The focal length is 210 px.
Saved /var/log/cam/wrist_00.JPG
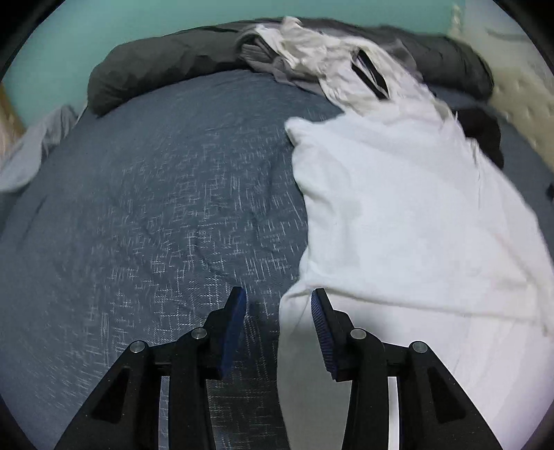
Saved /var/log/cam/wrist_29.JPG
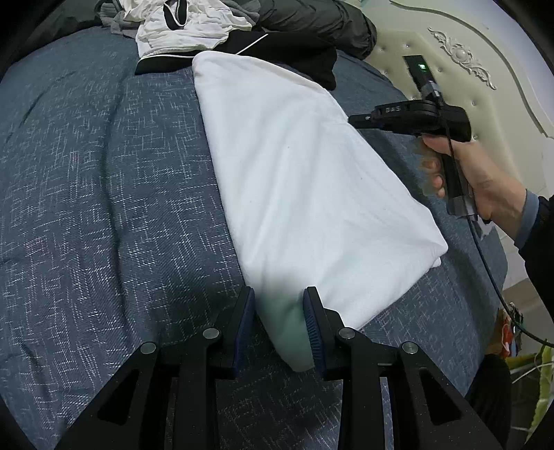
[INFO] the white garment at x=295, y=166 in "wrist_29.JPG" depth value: 0.185 metres
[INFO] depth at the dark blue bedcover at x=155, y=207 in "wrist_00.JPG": 0.208 metres
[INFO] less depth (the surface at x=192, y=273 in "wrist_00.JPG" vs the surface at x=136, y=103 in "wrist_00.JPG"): The surface at x=192, y=273 in "wrist_00.JPG"
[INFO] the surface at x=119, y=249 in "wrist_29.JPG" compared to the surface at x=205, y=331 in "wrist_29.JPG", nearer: The surface at x=205, y=331 in "wrist_29.JPG"
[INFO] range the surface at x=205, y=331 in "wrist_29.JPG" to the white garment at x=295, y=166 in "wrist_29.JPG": 0.155 metres
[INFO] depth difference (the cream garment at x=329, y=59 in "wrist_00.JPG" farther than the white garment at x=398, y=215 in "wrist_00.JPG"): 0.135 metres
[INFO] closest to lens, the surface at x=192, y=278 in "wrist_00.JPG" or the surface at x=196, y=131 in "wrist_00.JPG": The surface at x=192, y=278 in "wrist_00.JPG"
